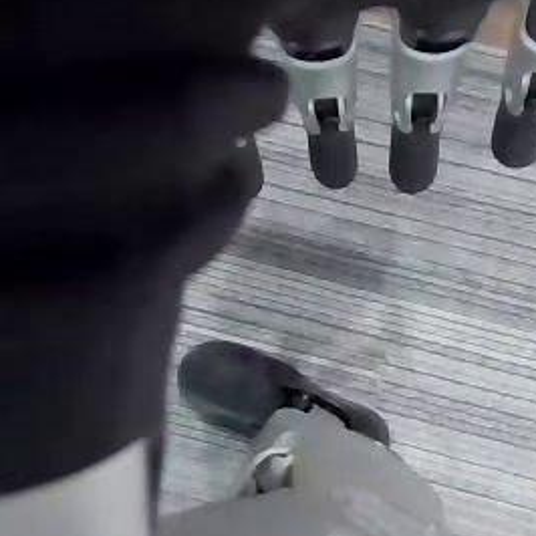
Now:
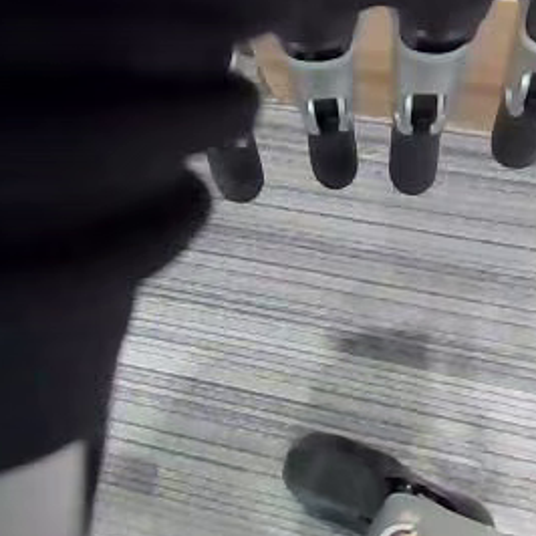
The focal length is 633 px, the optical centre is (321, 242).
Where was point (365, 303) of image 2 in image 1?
[275, 209]
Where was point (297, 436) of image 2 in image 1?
[194, 343]
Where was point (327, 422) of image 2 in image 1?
[226, 329]
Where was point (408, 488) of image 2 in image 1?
[303, 400]
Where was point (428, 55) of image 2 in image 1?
on the gripper
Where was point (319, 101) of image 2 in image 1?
on the gripper
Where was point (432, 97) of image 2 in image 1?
on the gripper
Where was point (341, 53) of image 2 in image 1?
on the gripper
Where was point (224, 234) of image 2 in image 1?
hidden
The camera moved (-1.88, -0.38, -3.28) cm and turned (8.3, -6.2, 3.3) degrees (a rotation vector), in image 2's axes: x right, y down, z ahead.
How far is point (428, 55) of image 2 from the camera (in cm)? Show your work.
Match in image 1: it moves with the camera, so can't triangulate
Depth ~ 12.7 cm
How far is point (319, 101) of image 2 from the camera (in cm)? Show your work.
Match in image 1: it moves with the camera, so can't triangulate
Depth ~ 15.4 cm
